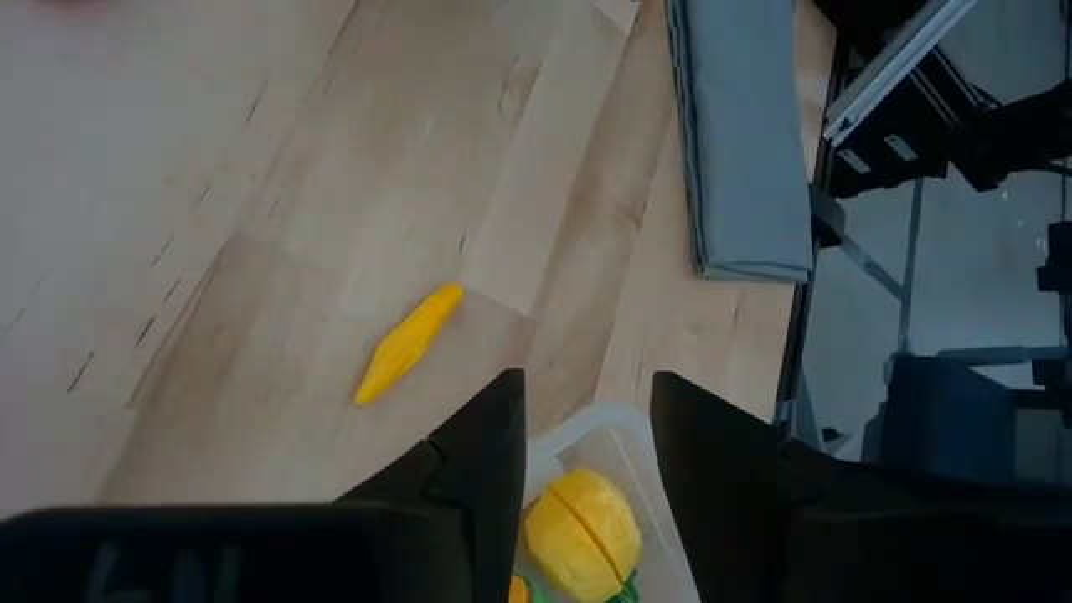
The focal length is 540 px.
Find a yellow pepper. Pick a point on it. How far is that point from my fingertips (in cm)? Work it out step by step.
Where the fingertips would meet: at (590, 401), depth ≈ 11.0 cm
Yellow pepper: at (404, 345), depth ≈ 22.8 cm
Ahead = object depth - fingertip depth = 22.8 - 11.0 = 11.8 cm
Right of the fingertips ≈ -6.7 cm
Down from the fingertips ≈ -0.3 cm
Straight-line distance = √(ahead² + right² + down²) = √(11.8² + (-6.7)² + (-0.3)²) = 13.6 cm
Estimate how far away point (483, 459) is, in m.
0.069
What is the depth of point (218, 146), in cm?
20.9
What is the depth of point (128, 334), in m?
0.188
